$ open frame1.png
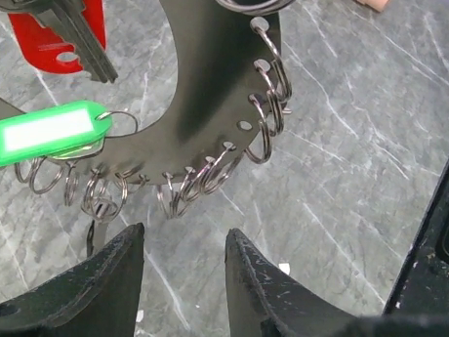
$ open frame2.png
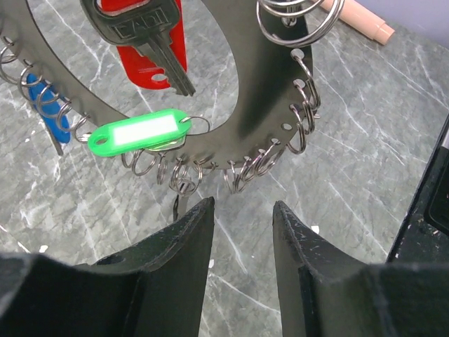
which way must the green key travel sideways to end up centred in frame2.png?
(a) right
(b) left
(a) right
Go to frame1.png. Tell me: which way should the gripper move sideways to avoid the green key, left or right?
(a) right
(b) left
(a) right
